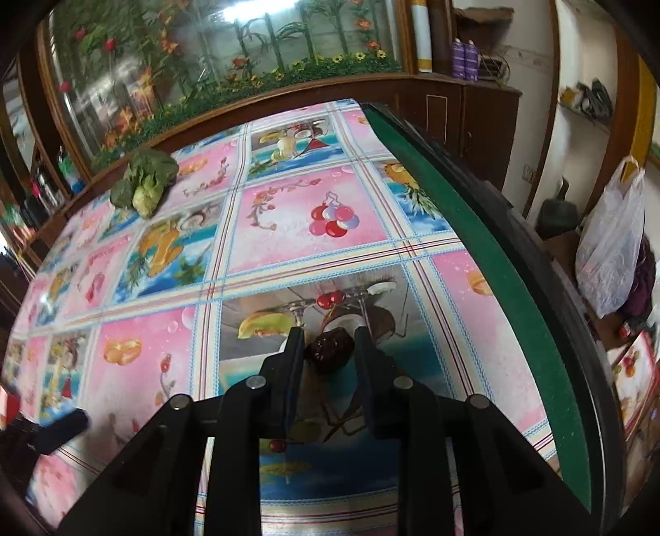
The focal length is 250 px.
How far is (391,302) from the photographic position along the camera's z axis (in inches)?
5.65

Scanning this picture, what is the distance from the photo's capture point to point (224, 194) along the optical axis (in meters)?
0.264

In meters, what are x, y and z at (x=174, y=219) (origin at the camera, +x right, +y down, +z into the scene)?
(-0.178, -0.061, 0.254)

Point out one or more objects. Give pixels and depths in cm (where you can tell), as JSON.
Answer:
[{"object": "patterned tablecloth", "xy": [288, 231], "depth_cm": 19.9}, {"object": "plastic bag", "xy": [611, 248]}, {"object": "dark red date", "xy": [330, 351], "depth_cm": 11.8}]

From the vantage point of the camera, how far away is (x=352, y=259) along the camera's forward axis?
0.170m

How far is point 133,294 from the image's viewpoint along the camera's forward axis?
7.28 inches

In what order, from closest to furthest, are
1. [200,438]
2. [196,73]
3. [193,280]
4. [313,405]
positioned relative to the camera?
[200,438], [313,405], [193,280], [196,73]

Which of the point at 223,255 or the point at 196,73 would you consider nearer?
the point at 223,255

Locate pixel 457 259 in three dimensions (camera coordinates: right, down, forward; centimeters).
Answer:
(8.8, -0.9, 15.5)

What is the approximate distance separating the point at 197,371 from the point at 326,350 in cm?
8.3

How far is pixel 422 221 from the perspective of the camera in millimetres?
183

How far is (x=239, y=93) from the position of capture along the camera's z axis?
2.869 feet

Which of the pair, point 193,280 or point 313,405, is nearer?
point 313,405

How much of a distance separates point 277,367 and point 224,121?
1137 mm

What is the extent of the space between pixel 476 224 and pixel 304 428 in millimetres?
184

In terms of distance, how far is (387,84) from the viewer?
86.9 centimetres

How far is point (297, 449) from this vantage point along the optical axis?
0.098 m

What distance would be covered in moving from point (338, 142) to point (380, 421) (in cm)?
32.3
